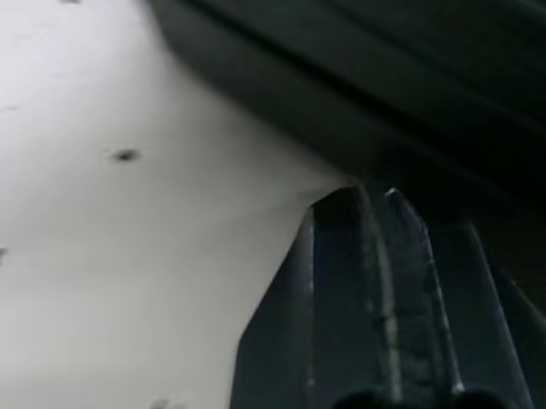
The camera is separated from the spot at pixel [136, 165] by 134 mm.
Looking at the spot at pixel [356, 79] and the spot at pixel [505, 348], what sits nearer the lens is the spot at pixel [505, 348].
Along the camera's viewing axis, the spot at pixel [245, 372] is 59 mm out.
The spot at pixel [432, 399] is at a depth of 53 mm.
